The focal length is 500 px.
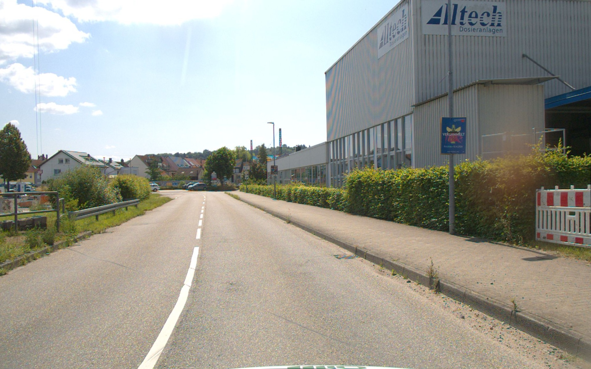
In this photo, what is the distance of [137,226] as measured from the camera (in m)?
19.9

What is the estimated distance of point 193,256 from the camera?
1050cm

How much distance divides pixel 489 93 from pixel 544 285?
11146mm

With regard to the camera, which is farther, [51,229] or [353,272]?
[51,229]

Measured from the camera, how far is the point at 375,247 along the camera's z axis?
1077 cm

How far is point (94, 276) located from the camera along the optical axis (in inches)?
339

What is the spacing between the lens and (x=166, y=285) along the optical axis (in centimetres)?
762

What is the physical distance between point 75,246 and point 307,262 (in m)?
7.36

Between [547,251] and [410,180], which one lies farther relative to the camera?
[410,180]

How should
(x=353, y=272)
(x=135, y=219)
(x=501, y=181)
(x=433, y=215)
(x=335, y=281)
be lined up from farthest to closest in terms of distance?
(x=135, y=219), (x=433, y=215), (x=501, y=181), (x=353, y=272), (x=335, y=281)

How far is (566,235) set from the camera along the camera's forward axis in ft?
29.4

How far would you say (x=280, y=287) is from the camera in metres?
7.18

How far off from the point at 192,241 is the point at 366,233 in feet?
15.4

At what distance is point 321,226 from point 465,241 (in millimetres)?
6272

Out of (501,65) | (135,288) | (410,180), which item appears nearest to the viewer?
(135,288)

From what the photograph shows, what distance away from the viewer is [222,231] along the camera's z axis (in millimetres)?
16439

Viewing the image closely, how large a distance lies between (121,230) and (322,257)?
417 inches

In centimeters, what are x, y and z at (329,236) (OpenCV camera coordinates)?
(80, 144, 1360)

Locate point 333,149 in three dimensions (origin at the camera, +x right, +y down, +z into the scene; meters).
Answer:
(2.43, -2.24, 36.18)

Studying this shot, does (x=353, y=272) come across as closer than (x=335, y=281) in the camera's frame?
No

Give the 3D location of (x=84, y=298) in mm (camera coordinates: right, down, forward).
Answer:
(-3007, 1553, 6914)

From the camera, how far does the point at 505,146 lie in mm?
13891

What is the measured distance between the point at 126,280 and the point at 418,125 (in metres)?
15.9
